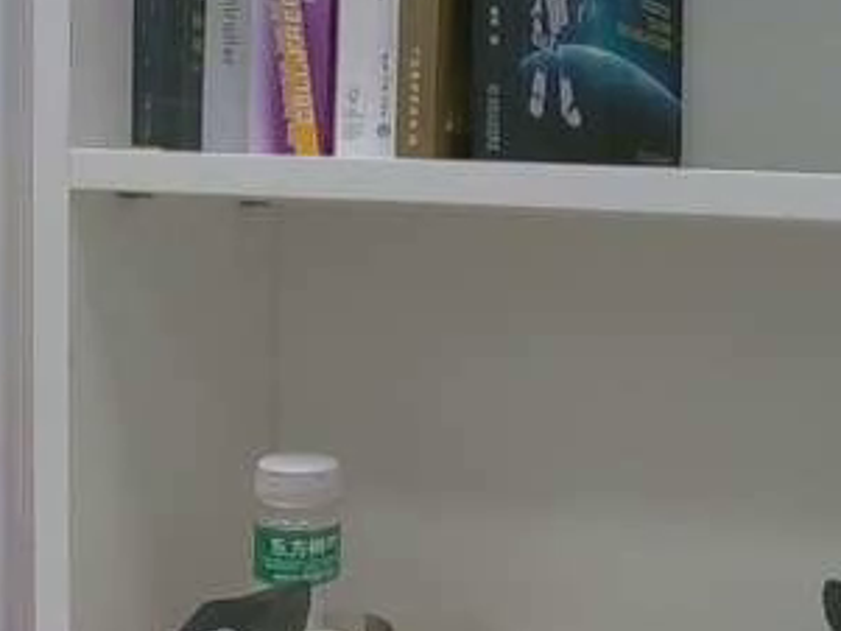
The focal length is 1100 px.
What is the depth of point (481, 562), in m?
0.717
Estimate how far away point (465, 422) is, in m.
0.711
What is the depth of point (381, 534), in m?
0.729
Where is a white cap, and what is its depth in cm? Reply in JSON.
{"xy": [300, 481], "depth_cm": 50.7}
